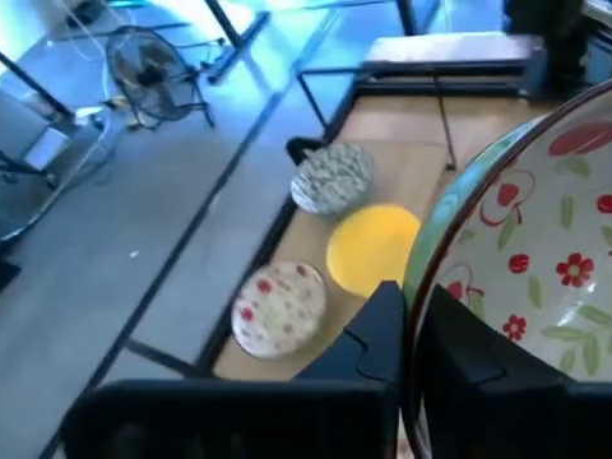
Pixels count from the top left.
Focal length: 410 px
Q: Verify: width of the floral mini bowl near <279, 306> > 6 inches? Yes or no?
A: no
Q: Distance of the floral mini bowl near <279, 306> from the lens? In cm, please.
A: Close to 51.1 centimetres.
